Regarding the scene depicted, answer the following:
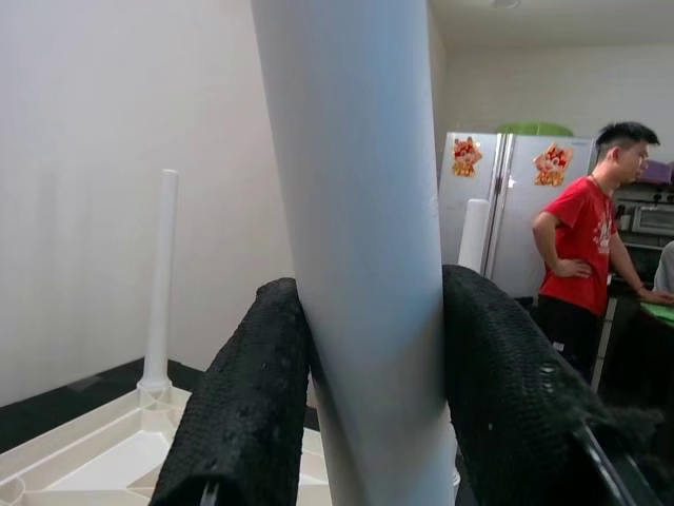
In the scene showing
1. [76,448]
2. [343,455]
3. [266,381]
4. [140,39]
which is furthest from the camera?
[140,39]

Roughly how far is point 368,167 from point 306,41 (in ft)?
0.072

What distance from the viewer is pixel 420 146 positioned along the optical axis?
0.242ft

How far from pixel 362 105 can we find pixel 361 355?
44 mm

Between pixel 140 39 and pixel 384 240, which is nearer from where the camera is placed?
pixel 384 240

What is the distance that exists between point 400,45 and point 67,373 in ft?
2.801

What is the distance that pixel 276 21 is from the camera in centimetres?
6.8

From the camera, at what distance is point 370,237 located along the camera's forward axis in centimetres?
7.4

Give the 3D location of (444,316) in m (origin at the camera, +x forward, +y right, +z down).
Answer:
(0.084, 0.021, 0.012)

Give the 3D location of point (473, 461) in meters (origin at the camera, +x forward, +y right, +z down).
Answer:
(0.065, 0.021, 0.032)

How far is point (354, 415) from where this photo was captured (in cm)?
8.4

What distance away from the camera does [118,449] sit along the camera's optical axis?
1.861ft

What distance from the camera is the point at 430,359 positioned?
0.270 ft

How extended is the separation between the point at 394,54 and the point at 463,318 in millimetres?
47

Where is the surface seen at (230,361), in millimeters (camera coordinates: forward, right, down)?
(65, -16, 16)

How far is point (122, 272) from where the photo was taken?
80.9cm

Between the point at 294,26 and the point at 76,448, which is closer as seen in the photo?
the point at 294,26

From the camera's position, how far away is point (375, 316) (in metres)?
0.077

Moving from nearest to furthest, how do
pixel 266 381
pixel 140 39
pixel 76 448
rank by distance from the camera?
pixel 266 381
pixel 76 448
pixel 140 39

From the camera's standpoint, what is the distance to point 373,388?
3.21 inches

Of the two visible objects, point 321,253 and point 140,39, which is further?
point 140,39

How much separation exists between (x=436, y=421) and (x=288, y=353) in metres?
0.037
